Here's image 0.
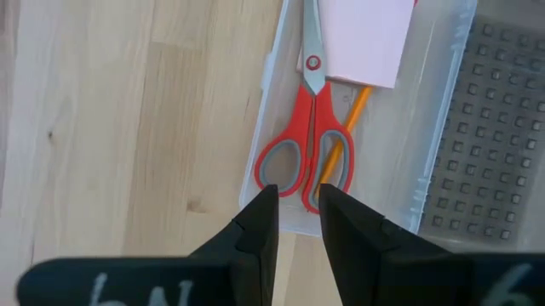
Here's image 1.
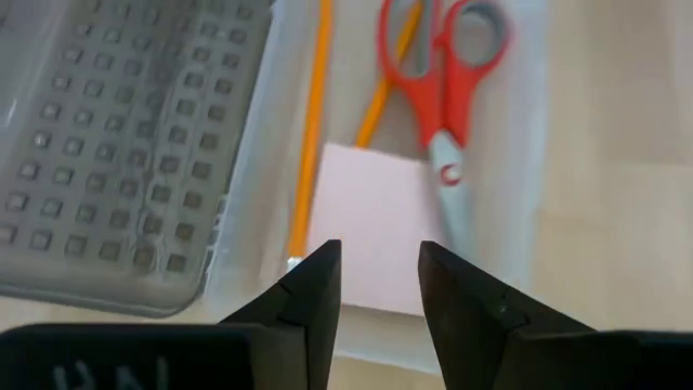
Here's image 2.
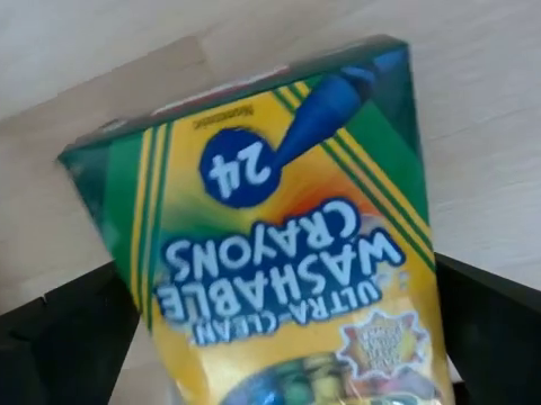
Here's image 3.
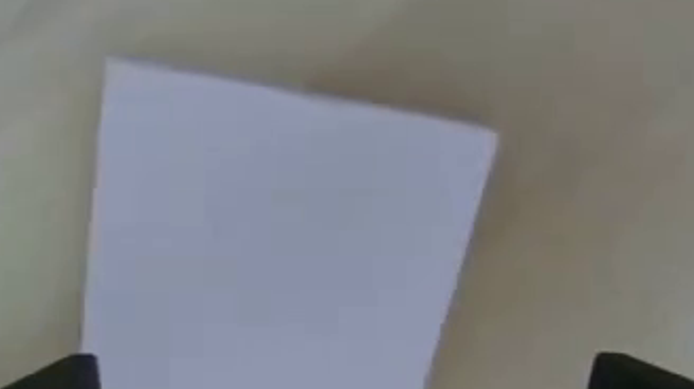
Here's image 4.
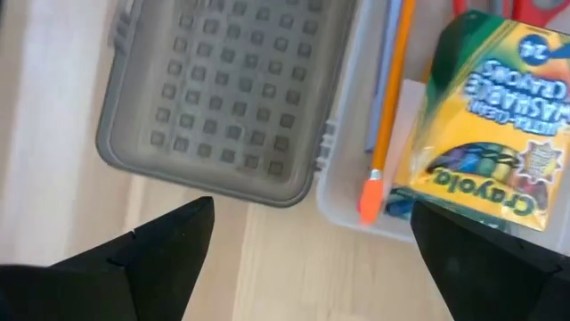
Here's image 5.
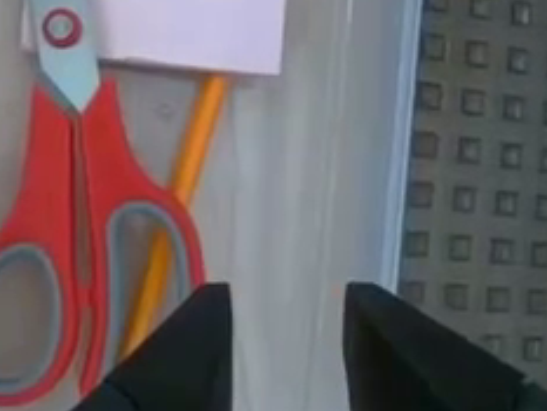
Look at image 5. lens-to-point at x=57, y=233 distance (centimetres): 20.9
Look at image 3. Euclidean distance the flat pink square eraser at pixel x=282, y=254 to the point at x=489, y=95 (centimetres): 5.3
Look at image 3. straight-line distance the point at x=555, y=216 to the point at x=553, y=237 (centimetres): 0.5
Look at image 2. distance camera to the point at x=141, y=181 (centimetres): 7.5
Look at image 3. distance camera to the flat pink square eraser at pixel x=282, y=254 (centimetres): 14.6
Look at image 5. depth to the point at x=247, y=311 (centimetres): 24.5
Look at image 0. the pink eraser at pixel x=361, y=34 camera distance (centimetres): 21.3
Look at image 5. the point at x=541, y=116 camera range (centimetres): 28.4
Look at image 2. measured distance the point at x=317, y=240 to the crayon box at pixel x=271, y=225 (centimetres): 1.0
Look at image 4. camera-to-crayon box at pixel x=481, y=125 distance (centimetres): 14.1
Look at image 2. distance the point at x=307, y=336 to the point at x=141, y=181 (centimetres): 5.2
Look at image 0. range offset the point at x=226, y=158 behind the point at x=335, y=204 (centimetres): 14.0
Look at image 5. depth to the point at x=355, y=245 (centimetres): 25.3
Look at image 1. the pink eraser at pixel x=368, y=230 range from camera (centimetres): 16.7
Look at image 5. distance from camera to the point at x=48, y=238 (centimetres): 20.9
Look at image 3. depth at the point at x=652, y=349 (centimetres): 16.4
